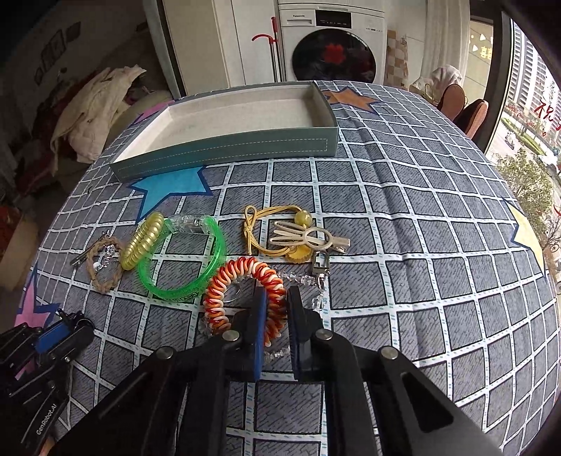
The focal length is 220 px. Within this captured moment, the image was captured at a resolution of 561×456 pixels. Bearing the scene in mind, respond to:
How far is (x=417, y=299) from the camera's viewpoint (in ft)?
0.398

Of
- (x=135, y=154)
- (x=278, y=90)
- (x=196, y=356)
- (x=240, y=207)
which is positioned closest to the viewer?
(x=196, y=356)

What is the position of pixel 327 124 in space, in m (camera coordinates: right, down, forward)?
(0.065, -0.142, 0.234)

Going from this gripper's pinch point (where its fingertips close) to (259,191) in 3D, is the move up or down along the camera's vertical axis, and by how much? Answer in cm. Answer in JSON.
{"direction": "up", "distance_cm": 8.1}

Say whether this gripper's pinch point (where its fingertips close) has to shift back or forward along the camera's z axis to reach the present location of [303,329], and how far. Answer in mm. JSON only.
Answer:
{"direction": "back", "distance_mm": 52}

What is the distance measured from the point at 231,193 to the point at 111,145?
42.4cm

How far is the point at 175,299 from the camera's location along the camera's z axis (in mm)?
134

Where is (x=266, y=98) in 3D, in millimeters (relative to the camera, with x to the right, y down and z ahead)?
(-15, -261, 337)

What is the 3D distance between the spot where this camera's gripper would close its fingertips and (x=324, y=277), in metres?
0.035

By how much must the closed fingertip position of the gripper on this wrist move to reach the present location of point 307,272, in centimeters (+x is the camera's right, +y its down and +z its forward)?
(2.1, -1.4, 1.5)

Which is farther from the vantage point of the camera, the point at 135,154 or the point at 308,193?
the point at 135,154

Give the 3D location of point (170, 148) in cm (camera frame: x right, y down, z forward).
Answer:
(-11.6, -10.2, 20.6)

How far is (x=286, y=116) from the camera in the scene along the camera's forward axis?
284mm

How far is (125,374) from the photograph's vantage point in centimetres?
10.6

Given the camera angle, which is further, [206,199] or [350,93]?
[350,93]

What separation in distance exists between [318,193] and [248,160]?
9.2 cm

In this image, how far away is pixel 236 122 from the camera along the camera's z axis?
0.288 meters

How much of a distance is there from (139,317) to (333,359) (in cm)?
14.3

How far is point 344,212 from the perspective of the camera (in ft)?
0.561

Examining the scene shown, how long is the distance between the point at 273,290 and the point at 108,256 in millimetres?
170

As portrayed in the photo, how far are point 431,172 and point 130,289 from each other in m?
0.329

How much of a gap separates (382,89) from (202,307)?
22.30 inches

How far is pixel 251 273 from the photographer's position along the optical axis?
0.434 feet

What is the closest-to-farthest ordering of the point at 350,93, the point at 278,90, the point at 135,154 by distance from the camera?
the point at 135,154 < the point at 278,90 < the point at 350,93

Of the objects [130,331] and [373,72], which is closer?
[130,331]

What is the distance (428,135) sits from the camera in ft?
0.795

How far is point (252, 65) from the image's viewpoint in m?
1.012
